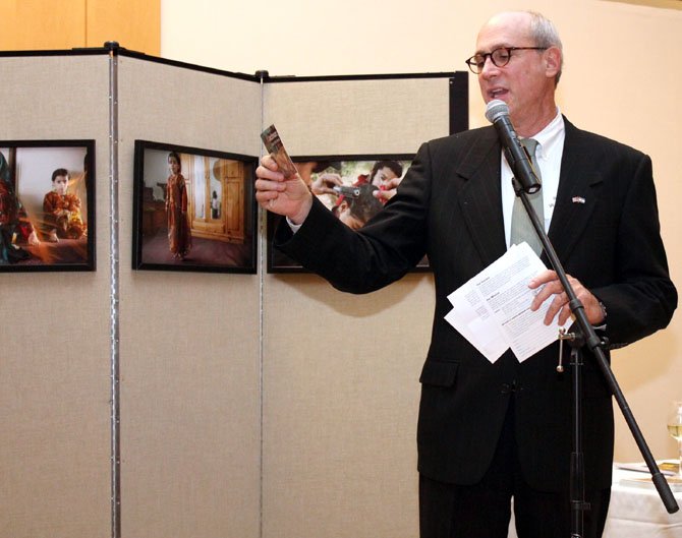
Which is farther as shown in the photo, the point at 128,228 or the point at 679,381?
the point at 679,381

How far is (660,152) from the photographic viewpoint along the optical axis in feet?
17.9

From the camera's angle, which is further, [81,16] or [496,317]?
[81,16]

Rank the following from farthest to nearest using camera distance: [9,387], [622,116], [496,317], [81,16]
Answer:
[622,116], [81,16], [9,387], [496,317]

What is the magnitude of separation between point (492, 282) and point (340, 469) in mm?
1846

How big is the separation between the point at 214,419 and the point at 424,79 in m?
1.59

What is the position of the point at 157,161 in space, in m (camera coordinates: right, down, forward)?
(-0.67, -0.40, 3.36)

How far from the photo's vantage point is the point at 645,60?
548 cm

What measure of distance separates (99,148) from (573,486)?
2.25 meters

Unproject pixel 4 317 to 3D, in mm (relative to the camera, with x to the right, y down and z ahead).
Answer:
(-1207, 175, 3287)

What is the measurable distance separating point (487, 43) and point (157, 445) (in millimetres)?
1930

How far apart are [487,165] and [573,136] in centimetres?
23

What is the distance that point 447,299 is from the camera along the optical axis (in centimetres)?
207

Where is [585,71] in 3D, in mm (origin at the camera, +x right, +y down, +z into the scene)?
(1435, -1158, 5371)

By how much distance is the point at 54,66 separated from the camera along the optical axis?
131 inches

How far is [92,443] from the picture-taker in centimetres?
329

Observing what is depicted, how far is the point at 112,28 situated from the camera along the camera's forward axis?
4.52 m

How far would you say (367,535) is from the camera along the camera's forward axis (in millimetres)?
3670

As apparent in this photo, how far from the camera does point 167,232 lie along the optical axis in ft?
11.2

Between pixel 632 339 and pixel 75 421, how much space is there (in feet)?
6.82

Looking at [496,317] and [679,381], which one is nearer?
[496,317]

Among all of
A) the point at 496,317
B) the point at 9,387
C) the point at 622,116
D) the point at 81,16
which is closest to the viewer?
the point at 496,317

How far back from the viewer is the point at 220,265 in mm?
3518
